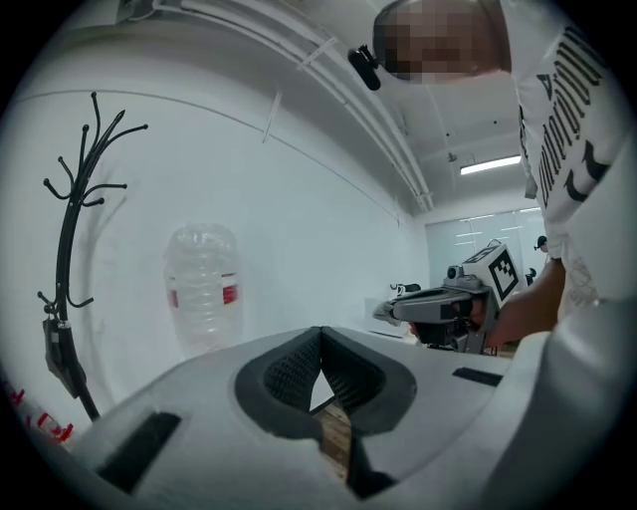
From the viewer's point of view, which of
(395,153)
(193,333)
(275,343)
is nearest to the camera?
(275,343)

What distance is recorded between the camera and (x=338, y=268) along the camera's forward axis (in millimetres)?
1265

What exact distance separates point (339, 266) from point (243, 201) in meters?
0.887

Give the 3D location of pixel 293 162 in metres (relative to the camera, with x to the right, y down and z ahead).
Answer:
(-0.197, -0.702, 1.043)

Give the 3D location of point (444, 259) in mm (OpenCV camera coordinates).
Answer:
(2741, 117, 2723)

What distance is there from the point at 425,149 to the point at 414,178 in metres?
0.954

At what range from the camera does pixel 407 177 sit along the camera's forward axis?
2074mm

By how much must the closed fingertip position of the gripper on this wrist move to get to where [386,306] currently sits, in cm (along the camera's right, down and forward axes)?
(9.1, 2.3, 9.2)

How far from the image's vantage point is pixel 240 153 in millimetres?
764

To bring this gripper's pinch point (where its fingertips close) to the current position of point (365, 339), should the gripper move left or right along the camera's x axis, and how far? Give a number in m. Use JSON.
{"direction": "right", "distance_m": 0.021}

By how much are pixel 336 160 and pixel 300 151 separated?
0.500 metres

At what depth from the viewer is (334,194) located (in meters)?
1.344

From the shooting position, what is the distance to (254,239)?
80.5cm

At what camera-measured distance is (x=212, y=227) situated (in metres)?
0.435

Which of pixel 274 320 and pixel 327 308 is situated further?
pixel 327 308

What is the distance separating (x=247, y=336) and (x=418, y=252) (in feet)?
11.819

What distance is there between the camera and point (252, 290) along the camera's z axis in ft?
2.510

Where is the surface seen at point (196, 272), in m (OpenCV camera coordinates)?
(-0.374, 0.056, 0.385)

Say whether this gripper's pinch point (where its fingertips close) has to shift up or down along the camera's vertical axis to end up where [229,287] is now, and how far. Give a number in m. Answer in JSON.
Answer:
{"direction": "down", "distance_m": 0.063}

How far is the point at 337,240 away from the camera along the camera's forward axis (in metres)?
1.298

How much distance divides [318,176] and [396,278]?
6.014 feet

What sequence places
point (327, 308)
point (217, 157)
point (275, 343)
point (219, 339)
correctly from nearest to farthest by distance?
point (275, 343), point (219, 339), point (217, 157), point (327, 308)

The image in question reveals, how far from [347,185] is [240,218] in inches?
46.64

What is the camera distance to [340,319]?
1218 mm

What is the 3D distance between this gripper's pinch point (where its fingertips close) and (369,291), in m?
1.595

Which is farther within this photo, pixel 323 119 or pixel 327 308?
pixel 323 119

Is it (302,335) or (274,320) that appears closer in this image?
(302,335)
